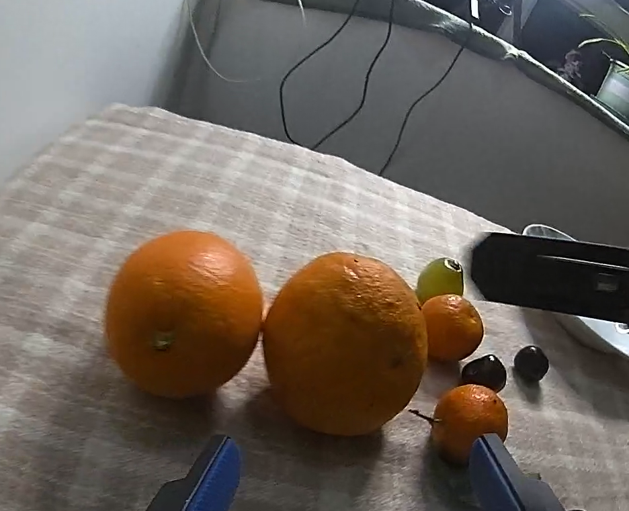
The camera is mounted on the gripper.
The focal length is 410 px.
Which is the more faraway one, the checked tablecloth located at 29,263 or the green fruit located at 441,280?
green fruit

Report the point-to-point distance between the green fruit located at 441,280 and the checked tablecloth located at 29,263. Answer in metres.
0.247

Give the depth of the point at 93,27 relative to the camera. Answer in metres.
0.310

